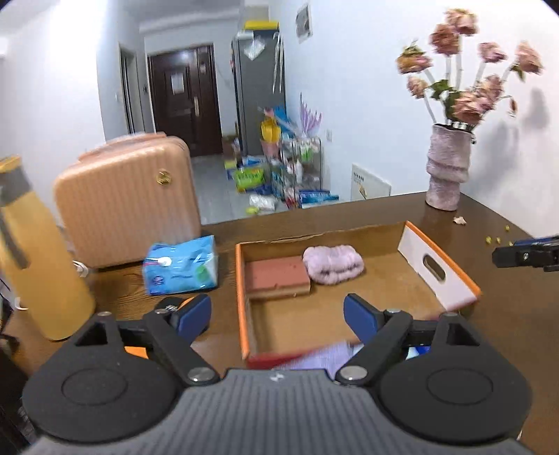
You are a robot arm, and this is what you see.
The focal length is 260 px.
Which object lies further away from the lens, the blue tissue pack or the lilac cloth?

the blue tissue pack

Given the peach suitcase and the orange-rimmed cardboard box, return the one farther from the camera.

the peach suitcase

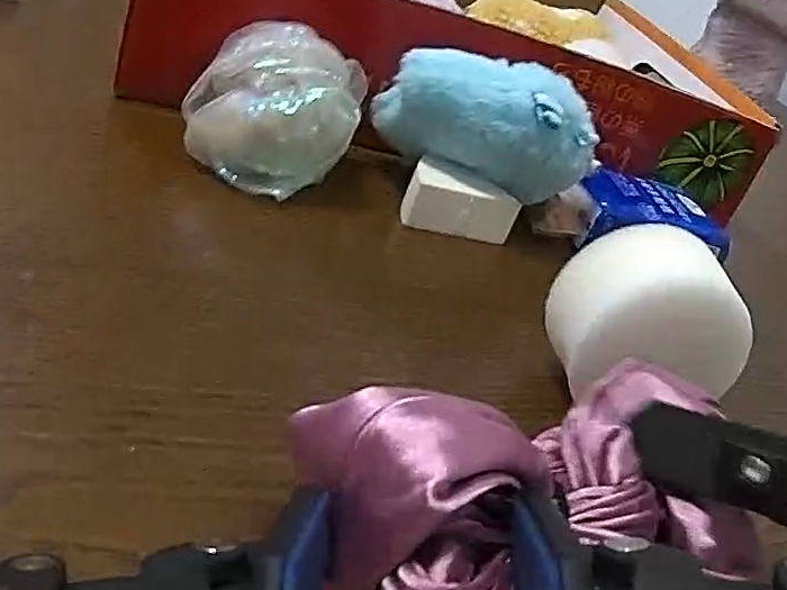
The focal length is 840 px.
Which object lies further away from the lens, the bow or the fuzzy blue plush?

the fuzzy blue plush

